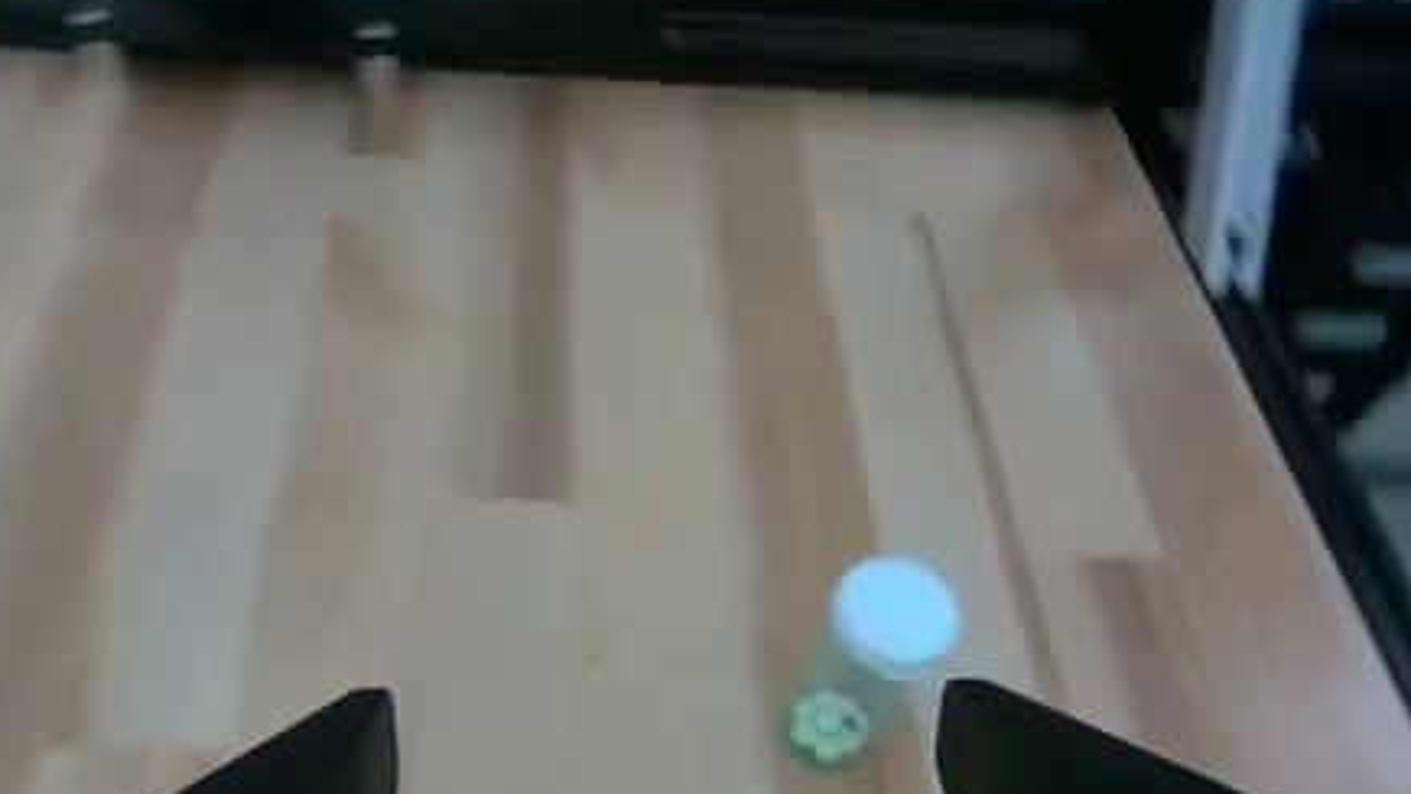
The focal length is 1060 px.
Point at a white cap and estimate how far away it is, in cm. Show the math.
Location: (892, 600)
Edge pixels: (833, 619), (960, 619)
Span in pixels = 960 − 833 = 127 px
Real span ≈ 2.8 cm
Depth = focal length × real span ÷ span in pixels = 1060 × 2.8 ÷ 127 = 23.4 cm
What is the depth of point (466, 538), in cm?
30.3
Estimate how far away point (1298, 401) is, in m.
0.36
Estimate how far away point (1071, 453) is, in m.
0.34
